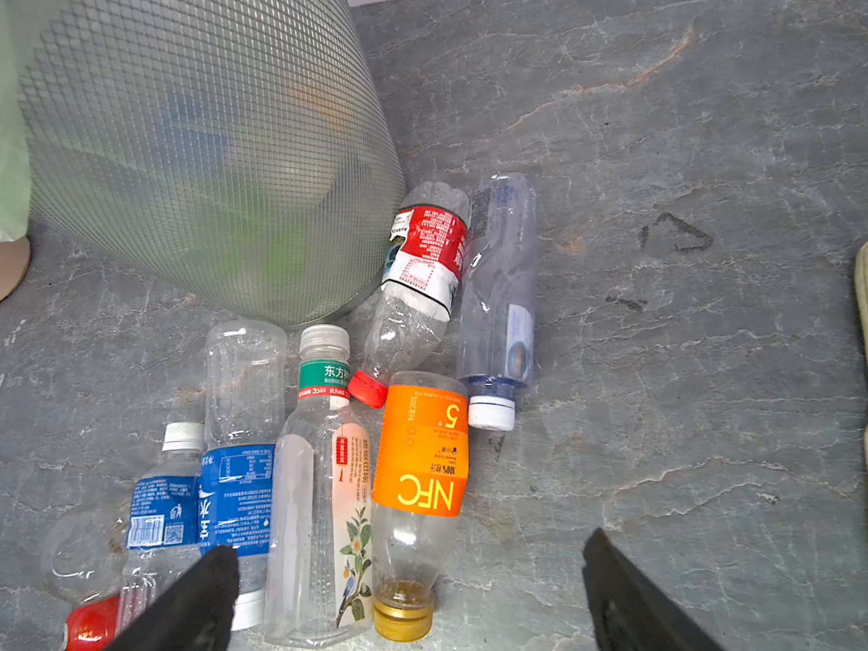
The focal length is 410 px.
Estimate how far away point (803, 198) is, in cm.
30.0
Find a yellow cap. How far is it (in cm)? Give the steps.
Pixel: (402, 625)
Opposite edges: (373, 619), (431, 623)
Apparent size = sqrt((431 - 373)^2 + (623 - 619)^2) = 58 px
Physical size: about 3.7 cm
Depth = focal length * physical size / apparent size = 410 * 3.7 / 58 = 26.2 cm
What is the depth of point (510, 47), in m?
0.416
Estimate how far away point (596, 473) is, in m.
0.286
